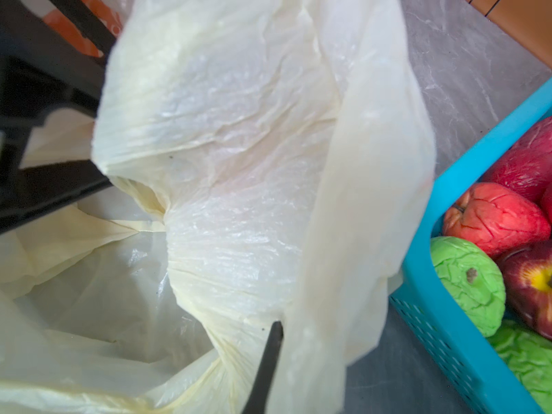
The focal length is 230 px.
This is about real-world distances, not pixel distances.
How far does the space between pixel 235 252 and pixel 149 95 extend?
2.31 inches

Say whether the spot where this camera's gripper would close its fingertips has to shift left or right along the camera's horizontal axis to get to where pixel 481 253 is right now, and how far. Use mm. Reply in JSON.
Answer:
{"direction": "right", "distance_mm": 133}

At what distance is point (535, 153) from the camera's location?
191mm

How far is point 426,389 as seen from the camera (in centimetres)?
17.5

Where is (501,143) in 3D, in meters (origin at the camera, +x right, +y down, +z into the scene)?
(0.124, -0.033, 0.121)

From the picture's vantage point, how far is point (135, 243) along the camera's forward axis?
192 mm

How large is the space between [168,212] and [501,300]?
197 millimetres

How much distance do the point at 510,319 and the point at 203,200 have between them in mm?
216

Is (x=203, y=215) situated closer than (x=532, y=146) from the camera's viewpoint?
Yes

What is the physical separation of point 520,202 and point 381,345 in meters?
0.14

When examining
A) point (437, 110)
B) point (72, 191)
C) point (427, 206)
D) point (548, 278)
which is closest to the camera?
point (72, 191)

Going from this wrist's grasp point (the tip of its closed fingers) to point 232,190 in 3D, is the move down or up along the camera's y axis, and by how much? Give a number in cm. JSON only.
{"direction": "up", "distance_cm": 5.5}

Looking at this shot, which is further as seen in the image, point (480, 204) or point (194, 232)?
point (480, 204)

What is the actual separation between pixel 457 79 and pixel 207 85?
37.3 centimetres

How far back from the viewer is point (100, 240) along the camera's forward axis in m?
0.19

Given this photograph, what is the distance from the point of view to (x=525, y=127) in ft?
0.42

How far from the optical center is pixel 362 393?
0.561ft

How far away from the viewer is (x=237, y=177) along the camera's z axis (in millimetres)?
86

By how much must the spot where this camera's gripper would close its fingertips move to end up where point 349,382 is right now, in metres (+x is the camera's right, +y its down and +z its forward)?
(0.051, 0.073, 0.077)

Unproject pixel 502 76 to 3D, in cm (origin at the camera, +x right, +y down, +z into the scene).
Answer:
(31.7, -17.0, 30.8)

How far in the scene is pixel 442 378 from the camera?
17.8 centimetres

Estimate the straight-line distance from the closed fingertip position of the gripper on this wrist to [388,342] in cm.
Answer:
13.3

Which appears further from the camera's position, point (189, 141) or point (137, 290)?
point (137, 290)

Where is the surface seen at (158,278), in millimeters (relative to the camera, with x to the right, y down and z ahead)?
(-90, 51, 183)

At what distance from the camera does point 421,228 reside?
0.10m

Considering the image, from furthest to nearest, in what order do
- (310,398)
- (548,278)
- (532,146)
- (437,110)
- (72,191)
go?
(437,110)
(532,146)
(548,278)
(72,191)
(310,398)

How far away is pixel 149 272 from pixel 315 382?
158 millimetres
